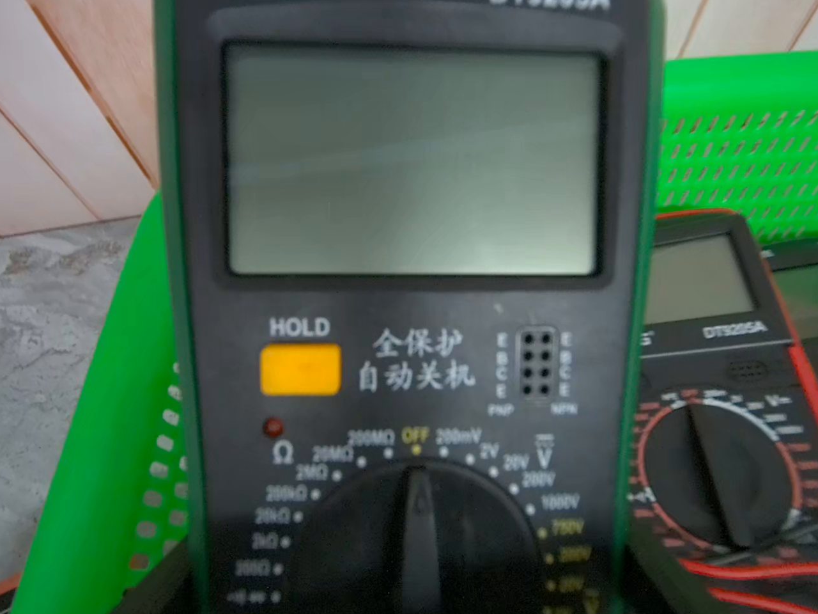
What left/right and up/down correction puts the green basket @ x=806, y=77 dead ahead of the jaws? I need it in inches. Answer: 6.3 inches right; 3.2 inches up
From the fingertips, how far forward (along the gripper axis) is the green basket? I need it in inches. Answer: 5.0 inches
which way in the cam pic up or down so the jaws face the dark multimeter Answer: up
